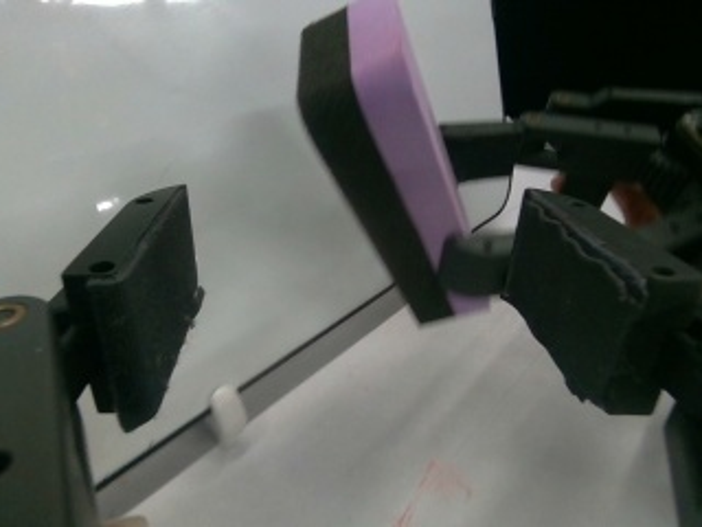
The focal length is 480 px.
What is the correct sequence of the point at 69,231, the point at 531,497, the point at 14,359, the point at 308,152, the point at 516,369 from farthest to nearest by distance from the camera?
the point at 516,369 → the point at 531,497 → the point at 308,152 → the point at 69,231 → the point at 14,359

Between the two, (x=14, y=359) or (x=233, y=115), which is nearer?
(x=14, y=359)

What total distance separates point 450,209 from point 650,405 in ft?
0.23

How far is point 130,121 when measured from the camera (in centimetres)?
16.4

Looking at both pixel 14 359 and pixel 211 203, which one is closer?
pixel 14 359

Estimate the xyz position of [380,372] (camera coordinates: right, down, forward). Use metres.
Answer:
(0.016, 0.061, 0.269)

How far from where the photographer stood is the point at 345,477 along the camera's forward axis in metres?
0.22

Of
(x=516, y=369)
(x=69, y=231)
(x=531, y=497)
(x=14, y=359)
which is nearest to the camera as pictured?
(x=14, y=359)

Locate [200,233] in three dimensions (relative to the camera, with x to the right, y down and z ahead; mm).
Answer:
(-61, -12, 187)

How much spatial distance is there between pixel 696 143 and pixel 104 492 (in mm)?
256

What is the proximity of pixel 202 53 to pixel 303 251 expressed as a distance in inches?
3.75

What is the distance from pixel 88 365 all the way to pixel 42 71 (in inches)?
4.61

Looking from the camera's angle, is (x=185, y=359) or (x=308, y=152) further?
(x=308, y=152)

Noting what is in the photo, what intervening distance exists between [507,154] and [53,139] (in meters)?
0.16

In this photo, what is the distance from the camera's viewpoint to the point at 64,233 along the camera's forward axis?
152 millimetres

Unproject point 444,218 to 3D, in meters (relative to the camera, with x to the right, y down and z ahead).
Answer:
(0.027, -0.013, 0.140)

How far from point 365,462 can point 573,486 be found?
118mm

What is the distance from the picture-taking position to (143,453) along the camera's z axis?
17.7cm

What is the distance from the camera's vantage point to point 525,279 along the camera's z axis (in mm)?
106

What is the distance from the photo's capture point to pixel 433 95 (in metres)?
0.29

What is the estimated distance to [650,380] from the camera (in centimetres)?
8.2

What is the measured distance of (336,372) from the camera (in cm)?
25.9

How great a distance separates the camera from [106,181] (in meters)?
0.16
